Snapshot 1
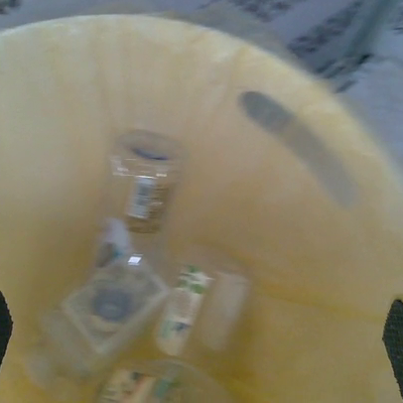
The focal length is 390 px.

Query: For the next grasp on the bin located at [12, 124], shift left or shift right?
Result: left
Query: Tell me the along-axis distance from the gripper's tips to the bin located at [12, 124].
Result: around 0.146 meters
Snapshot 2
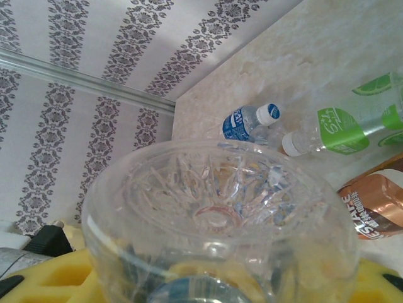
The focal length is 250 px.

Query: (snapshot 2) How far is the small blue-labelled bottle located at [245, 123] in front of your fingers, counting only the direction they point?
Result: around 0.302 meters
